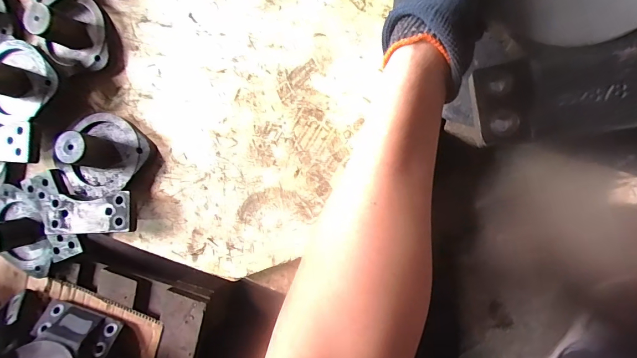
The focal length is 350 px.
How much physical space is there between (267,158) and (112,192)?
0.733 feet

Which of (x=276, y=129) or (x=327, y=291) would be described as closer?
(x=327, y=291)

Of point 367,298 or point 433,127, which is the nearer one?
point 367,298

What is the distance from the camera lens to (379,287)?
0.188 meters

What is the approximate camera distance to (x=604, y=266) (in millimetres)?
565

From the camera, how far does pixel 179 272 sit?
0.612 meters

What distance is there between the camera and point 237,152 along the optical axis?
0.534 meters

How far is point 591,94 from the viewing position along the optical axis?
253 mm

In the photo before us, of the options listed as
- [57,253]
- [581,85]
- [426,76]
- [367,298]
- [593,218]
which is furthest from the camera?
[593,218]

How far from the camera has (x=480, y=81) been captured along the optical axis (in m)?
0.279

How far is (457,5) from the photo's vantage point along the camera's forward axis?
0.696 ft

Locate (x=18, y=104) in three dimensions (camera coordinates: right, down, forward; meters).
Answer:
(-0.432, -0.107, 0.510)

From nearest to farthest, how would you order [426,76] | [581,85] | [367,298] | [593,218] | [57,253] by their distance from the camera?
[367,298] → [426,76] → [581,85] → [57,253] → [593,218]

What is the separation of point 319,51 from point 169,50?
0.776 feet

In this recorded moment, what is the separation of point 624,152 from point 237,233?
0.455 meters

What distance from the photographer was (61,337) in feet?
1.669

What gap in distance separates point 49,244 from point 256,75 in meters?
0.373

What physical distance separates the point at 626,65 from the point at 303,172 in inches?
14.52

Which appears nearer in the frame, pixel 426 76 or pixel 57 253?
pixel 426 76

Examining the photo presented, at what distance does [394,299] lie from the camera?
18.8cm

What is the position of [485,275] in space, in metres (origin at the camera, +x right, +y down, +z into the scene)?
(0.282, 0.163, 0.599)

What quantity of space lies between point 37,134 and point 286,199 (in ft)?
1.175

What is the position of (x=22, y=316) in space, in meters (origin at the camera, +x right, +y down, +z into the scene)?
(-0.392, 0.181, 0.469)
